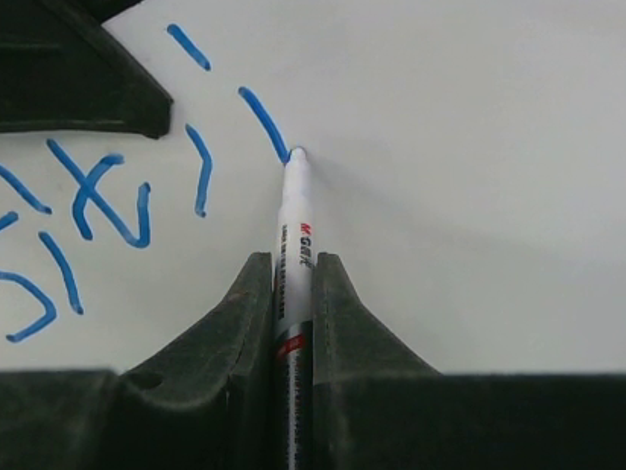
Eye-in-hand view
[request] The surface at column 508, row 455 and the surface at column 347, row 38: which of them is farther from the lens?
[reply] surface at column 347, row 38
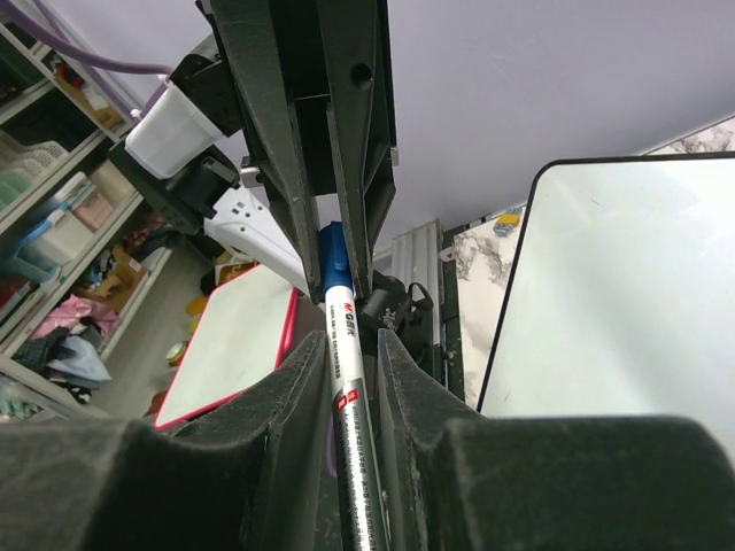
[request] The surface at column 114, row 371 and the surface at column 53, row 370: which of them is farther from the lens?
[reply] surface at column 114, row 371
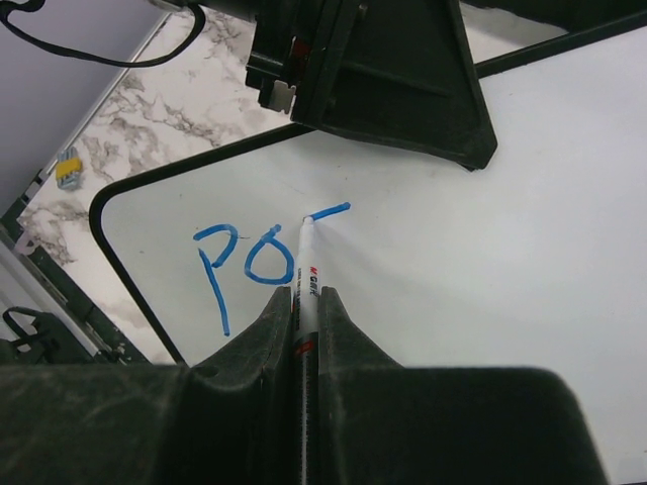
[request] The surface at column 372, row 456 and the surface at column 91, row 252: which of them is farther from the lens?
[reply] surface at column 91, row 252
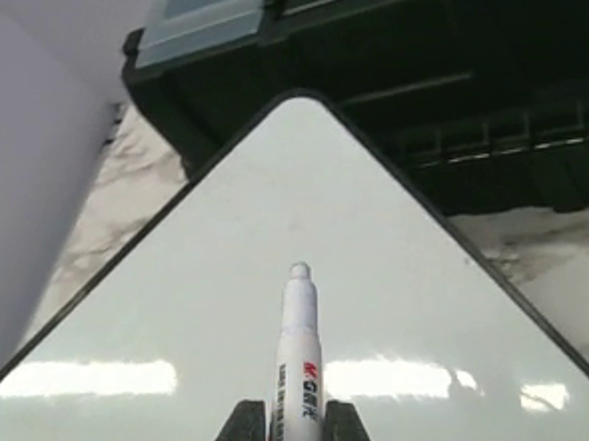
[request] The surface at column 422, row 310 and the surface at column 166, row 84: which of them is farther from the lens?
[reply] surface at column 166, row 84
